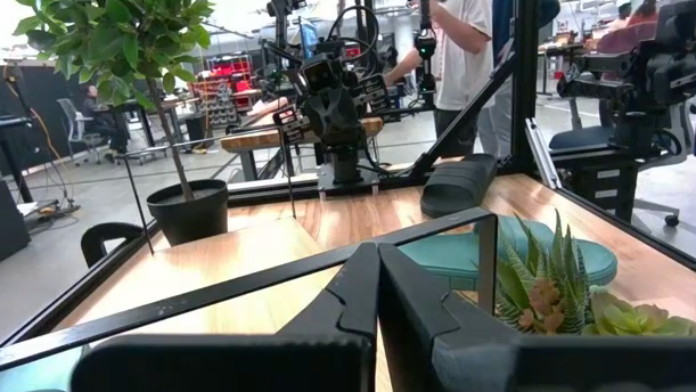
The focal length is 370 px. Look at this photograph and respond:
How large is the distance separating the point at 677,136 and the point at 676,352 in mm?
1036

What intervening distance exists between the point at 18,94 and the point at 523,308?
4.653 meters

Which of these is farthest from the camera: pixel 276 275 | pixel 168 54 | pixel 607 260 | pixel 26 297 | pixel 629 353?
pixel 26 297

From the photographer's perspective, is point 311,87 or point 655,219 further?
point 655,219

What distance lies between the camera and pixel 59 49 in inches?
16.77

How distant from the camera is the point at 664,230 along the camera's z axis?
224.5 centimetres

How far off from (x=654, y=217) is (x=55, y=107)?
565.0 centimetres

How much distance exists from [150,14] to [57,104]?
477.3 cm

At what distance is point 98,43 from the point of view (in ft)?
1.311

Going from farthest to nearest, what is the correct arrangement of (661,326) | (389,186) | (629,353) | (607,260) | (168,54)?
(389,186)
(168,54)
(607,260)
(661,326)
(629,353)

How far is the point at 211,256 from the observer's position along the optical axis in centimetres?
46.5

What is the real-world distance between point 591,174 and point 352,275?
866 millimetres

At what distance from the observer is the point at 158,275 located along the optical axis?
1.430 feet

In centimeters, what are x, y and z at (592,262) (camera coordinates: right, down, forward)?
(25.8, 7.0, 38.4)

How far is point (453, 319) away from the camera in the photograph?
6.3 centimetres

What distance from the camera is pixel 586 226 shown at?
20.48 inches

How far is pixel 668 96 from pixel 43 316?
107.5cm

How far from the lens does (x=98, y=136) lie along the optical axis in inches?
175.94

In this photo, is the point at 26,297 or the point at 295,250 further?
the point at 26,297

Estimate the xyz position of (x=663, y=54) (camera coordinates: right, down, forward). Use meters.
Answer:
(0.621, -0.279, 0.718)

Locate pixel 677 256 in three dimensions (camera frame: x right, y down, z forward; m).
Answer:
(0.382, 0.071, 0.422)

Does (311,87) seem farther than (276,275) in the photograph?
Yes

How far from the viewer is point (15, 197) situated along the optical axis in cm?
382.1
